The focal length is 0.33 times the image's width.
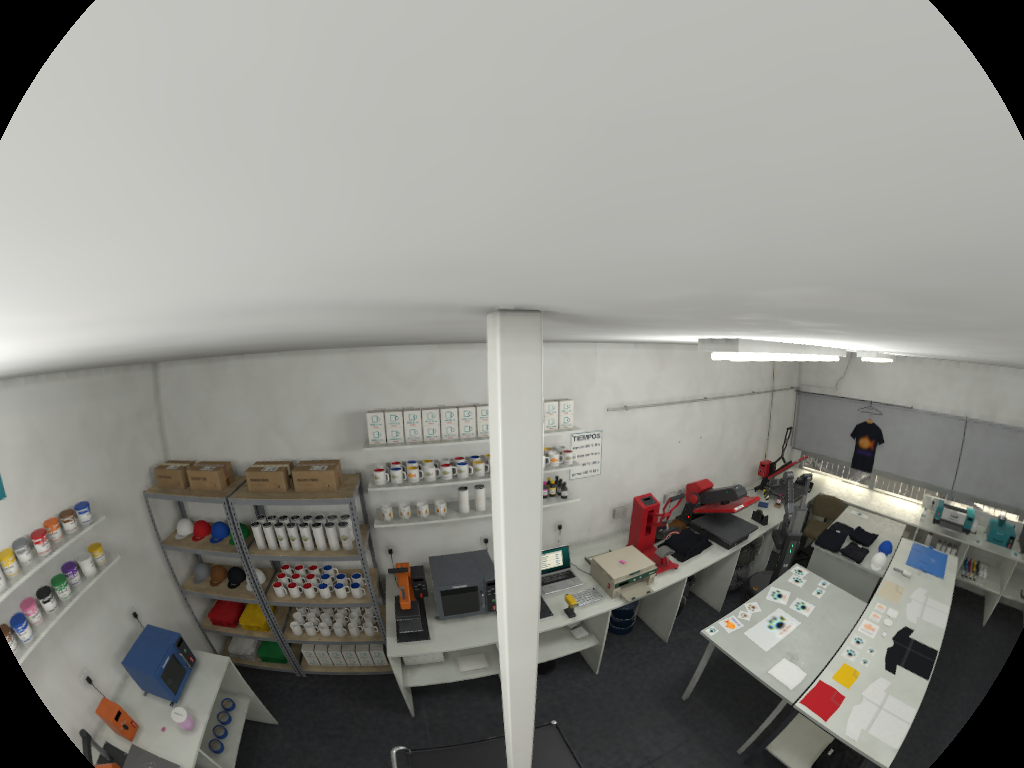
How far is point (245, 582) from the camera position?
1.790 meters

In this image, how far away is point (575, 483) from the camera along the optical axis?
282.6cm

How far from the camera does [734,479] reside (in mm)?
3594

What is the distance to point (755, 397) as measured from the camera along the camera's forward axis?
356.8cm

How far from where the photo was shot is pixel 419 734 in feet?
4.814

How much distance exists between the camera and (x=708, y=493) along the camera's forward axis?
2844 mm

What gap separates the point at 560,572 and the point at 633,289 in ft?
9.161

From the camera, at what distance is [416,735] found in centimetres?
145.4

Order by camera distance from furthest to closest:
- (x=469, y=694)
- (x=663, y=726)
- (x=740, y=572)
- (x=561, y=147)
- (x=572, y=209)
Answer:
1. (x=740, y=572)
2. (x=469, y=694)
3. (x=663, y=726)
4. (x=572, y=209)
5. (x=561, y=147)

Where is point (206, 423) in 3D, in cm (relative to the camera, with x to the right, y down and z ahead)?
(-231.8, 30.0, 185.1)

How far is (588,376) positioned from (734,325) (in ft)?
7.744

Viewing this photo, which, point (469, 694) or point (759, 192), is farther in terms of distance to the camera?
point (469, 694)

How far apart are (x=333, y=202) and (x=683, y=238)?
98 mm

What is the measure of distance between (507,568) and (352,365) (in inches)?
86.45

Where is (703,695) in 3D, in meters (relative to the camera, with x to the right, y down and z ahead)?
(1.528, 2.486, 1.599)

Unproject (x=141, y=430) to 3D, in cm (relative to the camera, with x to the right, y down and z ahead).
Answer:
(-274.1, 34.4, 143.3)

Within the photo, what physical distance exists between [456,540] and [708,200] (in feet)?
9.365

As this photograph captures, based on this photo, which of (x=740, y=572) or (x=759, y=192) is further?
(x=740, y=572)

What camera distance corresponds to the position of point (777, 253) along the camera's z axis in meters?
0.088

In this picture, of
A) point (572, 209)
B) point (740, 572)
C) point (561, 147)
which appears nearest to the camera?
point (561, 147)

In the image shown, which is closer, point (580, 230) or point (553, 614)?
point (580, 230)

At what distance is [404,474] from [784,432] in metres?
5.113

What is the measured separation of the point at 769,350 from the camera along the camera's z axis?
3.112 ft
